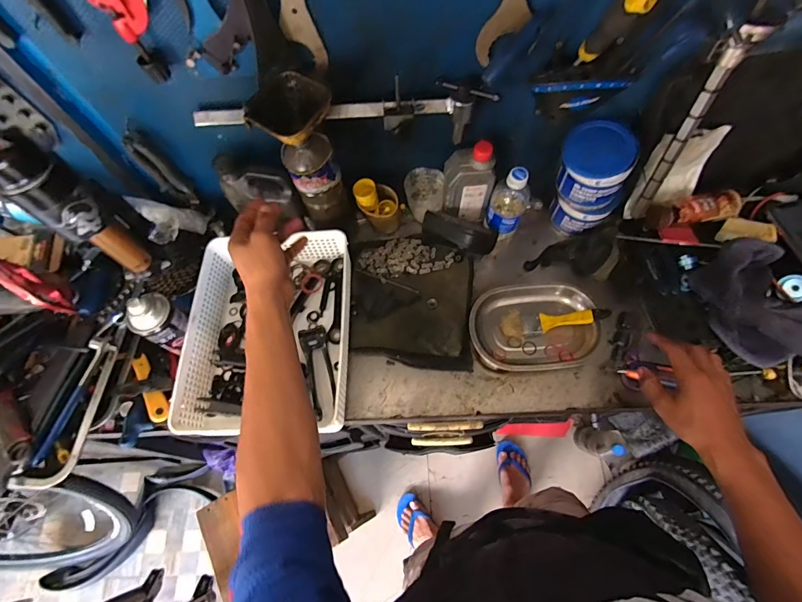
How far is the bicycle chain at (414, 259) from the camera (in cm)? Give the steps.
Endpoints: (356, 267), (458, 252)
Real span ~ 19.5 cm
Span in pixels = sqrt((458 - 356)**2 + (267 - 252)**2) = 103 px
Focal length ~ 390 px
Distance from the camera = focal length * real span / span in pixels = 390 * 19.5 / 103 = 73.8 cm
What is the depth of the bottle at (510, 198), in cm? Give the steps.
Endpoints: (528, 172), (498, 237)
Real span ~ 12.7 cm
Span in pixels = sqrt((528 - 498)**2 + (237 - 172)**2) = 72 px
Distance from the camera = focal length * real span / span in pixels = 390 * 12.7 / 72 = 68.8 cm
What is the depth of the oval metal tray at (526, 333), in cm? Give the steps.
Endpoints: (469, 328), (600, 328)
Real span ~ 22.4 cm
Span in pixels = 600 - 469 = 131 px
Distance from the camera = focal length * real span / span in pixels = 390 * 22.4 / 131 = 66.7 cm
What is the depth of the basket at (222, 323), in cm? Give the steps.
Endpoints: (227, 237), (227, 441)
Real span ~ 33.7 cm
Span in pixels = 441 - 237 = 204 px
Distance from the camera = focal length * real span / span in pixels = 390 * 33.7 / 204 = 64.4 cm
